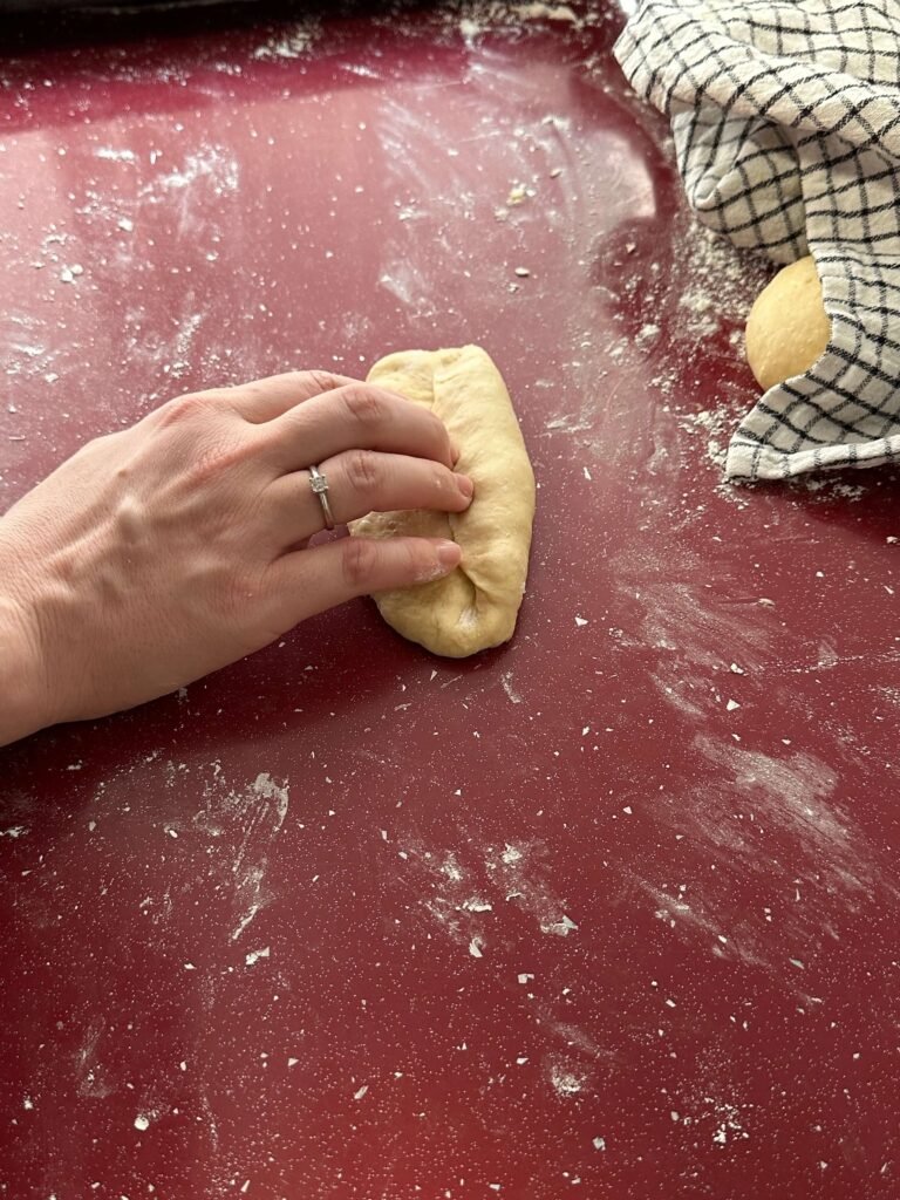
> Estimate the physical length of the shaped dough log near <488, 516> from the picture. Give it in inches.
I make the shaped dough log near <488, 516> about 4.9 inches.
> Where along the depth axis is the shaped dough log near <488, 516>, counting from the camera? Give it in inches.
It's roughly 21.5 inches from the lens.
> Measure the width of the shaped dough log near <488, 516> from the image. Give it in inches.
Best guess: 3.0 inches.
